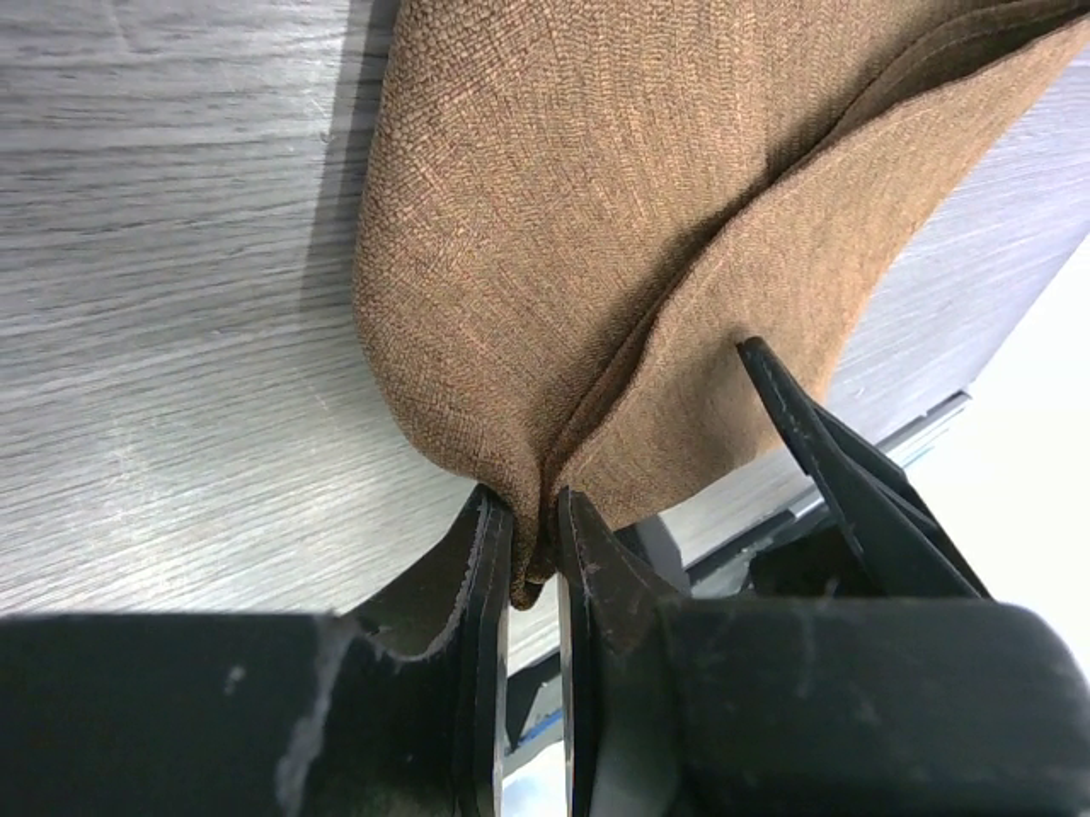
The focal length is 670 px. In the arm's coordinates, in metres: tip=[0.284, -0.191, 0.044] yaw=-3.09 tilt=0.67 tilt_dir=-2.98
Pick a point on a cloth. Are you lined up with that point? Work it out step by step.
Cloth: pixel (619, 188)
Where the gripper would land if lowered vertically: (503, 465)
Offset right in the image ≈ 0.047 m
Offset up in the image ≈ 0.048 m
Image right, in the arm's axes = (cos(yaw), sin(yaw)) = (cos(-3.09), sin(-3.09)) = (-0.999, -0.052)
Image up, in the arm's axes = (-sin(yaw), cos(yaw)) = (0.052, -0.999)
Move = offset right × image right + offset up × image up = 0.047 × (-0.999, -0.052) + 0.048 × (0.052, -0.999) = (-0.044, -0.050) m
Goal = tip + move = (0.284, -0.191) + (-0.044, -0.050) = (0.240, -0.241) m
Distance to move = √((-0.044)² + (-0.050)²) = 0.067 m
Lined up (within 0.02 m)? 0.067 ≥ 0.02, so no
